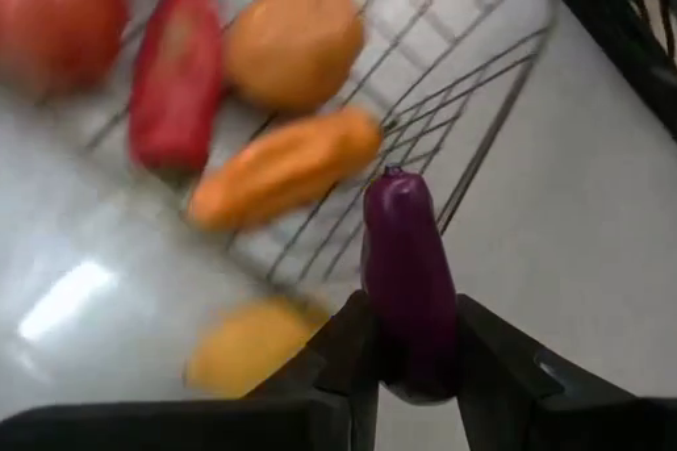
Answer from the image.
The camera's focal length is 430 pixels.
Question: To make the carrot bump the dark purple eggplant by a sideways shove, should the shove go rightward or leftward, as the camera sees it?
Answer: rightward

Question: Counting objects from the left edge of the photo, would the dark purple eggplant be counted before the carrot?
Answer: no

Question: If the photo is revealed on screen with an upward wipe, which of the dark purple eggplant or the carrot shows up first?
Answer: the dark purple eggplant

